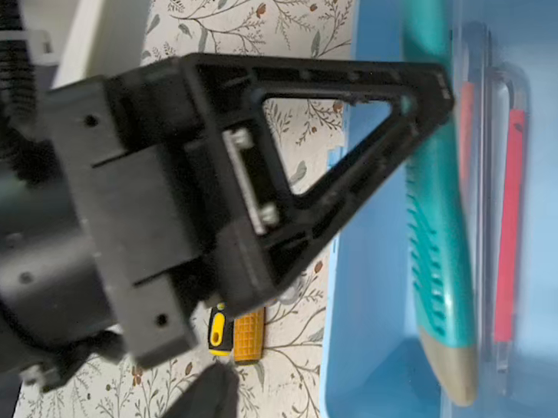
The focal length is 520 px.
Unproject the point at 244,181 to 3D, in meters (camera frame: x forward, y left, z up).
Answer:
(0.152, 0.008, 0.008)

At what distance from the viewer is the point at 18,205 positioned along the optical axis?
0.160 meters

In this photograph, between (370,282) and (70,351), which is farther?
(370,282)

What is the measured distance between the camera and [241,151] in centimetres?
15.3

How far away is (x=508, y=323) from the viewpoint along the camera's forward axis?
0.952ft

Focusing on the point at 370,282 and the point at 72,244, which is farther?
the point at 370,282

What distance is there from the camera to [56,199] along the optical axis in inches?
6.26

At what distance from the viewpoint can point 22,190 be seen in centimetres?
16.1

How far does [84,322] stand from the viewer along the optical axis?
168 millimetres

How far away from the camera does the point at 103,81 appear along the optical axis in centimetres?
13.1

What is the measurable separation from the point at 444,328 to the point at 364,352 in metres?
0.138

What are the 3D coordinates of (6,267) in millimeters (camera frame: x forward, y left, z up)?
(159, 66, -11)

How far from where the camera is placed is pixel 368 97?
16.4cm

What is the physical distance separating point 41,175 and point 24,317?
1.37 inches

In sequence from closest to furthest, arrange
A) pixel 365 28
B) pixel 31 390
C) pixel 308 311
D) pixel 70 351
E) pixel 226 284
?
pixel 226 284 → pixel 70 351 → pixel 365 28 → pixel 308 311 → pixel 31 390

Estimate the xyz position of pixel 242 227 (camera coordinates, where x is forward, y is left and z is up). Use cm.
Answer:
(14.9, 0.8, -0.4)

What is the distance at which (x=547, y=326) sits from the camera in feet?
0.904

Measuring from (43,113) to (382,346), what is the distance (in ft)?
0.824

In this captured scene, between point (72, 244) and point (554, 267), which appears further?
point (554, 267)

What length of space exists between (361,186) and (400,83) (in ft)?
0.112

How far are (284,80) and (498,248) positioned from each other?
7.98 inches

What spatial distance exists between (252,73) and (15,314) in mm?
84

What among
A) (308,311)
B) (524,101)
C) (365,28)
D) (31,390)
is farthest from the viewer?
(31,390)
